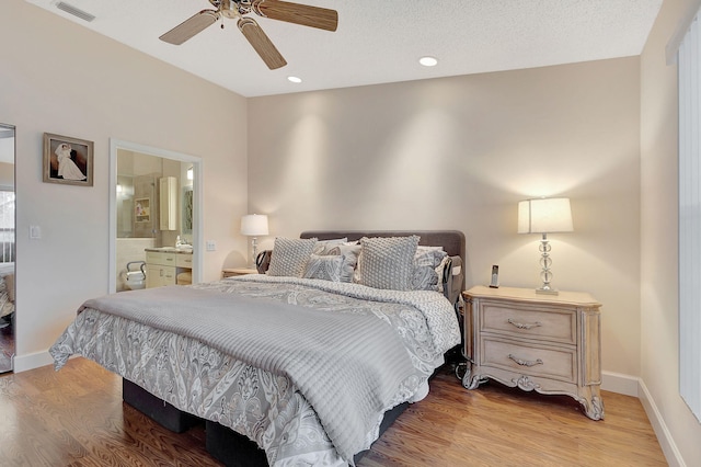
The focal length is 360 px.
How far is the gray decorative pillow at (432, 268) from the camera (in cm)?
285.9
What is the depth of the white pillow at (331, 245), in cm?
348.6
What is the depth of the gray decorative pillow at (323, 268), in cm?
308.6
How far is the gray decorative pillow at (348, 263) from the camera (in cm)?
320.1
